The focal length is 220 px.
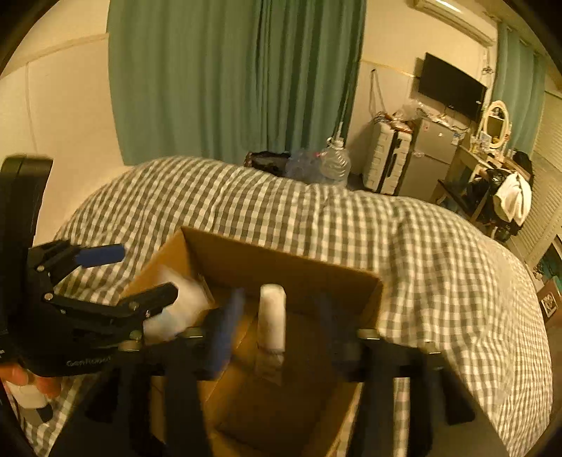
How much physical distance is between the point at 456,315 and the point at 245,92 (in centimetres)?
204.0

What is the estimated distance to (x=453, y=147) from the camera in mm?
1281

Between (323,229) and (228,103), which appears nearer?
(323,229)

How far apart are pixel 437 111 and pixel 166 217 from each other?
229.1 cm

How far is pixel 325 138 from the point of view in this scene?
6.599ft

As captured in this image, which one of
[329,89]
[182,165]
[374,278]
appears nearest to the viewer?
[374,278]

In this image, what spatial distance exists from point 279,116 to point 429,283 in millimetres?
2157

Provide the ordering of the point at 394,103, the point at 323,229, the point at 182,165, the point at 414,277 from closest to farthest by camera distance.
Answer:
the point at 414,277 < the point at 323,229 < the point at 182,165 < the point at 394,103

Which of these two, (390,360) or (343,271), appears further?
(343,271)

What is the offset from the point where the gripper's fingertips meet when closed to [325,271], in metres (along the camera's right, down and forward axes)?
(0.038, -0.006, 0.052)

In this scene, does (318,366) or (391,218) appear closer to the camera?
(318,366)

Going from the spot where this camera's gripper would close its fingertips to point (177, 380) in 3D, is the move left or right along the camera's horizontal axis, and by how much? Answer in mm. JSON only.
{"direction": "left", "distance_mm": 36}

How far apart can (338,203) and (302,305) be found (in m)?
0.18

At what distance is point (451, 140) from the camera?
1.26 m

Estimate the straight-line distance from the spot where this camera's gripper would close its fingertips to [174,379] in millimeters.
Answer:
84

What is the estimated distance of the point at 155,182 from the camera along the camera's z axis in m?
0.33

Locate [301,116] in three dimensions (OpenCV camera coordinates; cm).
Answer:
(21.5, -119.4, 192.9)

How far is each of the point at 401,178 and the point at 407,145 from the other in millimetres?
326

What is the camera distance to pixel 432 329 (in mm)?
180

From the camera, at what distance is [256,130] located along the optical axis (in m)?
2.00

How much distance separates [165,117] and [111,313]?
1.13 meters

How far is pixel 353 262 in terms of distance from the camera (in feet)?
0.93

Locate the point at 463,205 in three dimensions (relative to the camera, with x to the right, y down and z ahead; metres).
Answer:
(1.244, -0.207, 1.069)

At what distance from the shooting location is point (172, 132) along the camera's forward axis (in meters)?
0.95

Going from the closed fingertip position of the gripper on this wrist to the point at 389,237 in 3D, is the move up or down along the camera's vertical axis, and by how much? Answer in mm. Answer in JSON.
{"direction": "up", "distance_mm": 33}

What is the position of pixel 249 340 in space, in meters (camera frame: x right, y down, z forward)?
(-0.037, 0.126, 0.236)

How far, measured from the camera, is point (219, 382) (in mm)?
199
